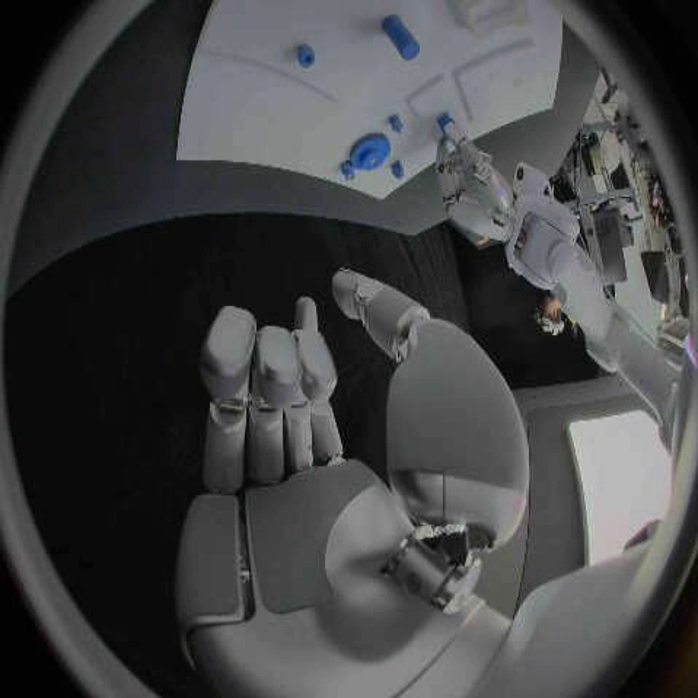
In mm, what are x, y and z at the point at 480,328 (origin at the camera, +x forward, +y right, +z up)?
(2435, 1855, 231)

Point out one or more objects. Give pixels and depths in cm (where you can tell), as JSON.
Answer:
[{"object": "blue disc", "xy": [370, 150], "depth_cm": 22.2}, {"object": "board", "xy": [277, 124]}]

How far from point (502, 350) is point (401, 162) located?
2.92m

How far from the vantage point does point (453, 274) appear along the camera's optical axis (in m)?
2.20

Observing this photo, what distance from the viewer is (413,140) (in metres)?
0.23

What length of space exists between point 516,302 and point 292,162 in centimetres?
287.1

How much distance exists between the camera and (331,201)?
36.1 centimetres

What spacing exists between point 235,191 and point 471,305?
9.514 ft

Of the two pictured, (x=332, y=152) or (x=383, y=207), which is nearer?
(x=332, y=152)

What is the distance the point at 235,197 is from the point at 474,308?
9.533 feet

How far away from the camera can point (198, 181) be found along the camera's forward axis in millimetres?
167

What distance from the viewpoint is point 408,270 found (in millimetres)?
1412

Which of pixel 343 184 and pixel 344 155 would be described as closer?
pixel 344 155

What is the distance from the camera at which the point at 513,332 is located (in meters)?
2.13

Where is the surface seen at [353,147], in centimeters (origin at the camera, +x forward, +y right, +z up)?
(22.4, 0.8, 22.7)

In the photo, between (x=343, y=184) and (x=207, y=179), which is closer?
(x=207, y=179)

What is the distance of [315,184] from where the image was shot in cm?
28.7

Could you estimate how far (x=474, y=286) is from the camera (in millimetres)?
2316
